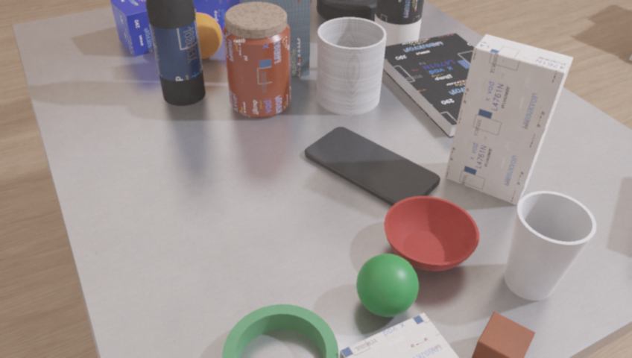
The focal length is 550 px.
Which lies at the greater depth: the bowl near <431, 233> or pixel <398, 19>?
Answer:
pixel <398, 19>
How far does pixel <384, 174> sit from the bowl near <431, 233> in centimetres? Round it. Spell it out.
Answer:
ten centimetres
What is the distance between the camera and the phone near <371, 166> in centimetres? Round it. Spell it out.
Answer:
sixty-seven centimetres
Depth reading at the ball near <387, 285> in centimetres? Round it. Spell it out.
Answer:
forty-eight centimetres
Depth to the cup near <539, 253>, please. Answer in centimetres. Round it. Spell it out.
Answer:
forty-eight centimetres
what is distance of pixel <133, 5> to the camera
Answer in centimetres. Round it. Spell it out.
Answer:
eighty-five centimetres
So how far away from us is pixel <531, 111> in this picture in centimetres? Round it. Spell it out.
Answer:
fifty-six centimetres
